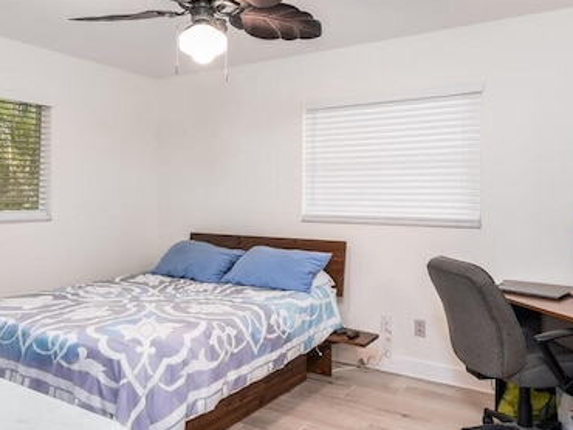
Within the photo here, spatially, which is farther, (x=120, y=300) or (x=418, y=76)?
(x=418, y=76)

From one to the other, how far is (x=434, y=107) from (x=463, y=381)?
6.11ft

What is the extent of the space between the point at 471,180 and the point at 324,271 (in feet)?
3.95

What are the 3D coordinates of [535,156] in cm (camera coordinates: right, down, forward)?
(153, -36, 330)

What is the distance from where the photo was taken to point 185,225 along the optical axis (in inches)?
183

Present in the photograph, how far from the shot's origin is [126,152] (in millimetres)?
4445

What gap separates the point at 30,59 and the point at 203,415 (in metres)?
2.79

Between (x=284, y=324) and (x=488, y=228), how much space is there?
1489 mm

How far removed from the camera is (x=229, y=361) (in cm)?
255

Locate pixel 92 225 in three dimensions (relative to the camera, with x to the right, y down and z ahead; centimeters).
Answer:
(-162, 8, 412)

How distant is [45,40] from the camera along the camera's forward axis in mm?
3485

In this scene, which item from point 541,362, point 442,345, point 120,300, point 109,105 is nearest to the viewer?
point 541,362

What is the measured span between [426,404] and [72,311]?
220 centimetres

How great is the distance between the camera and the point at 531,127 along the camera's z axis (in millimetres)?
3299

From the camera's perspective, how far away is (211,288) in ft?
11.7

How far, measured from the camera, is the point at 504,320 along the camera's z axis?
2.45 m

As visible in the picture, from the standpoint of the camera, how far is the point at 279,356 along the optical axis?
2.95 meters

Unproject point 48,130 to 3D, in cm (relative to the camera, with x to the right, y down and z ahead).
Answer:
(-183, -65, 375)

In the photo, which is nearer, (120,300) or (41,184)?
(120,300)

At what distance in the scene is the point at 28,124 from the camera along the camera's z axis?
3680 millimetres

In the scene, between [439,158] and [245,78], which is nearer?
[439,158]

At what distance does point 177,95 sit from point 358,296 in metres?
2.44

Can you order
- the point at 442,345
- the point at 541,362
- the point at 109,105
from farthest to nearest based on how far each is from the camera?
the point at 109,105, the point at 442,345, the point at 541,362
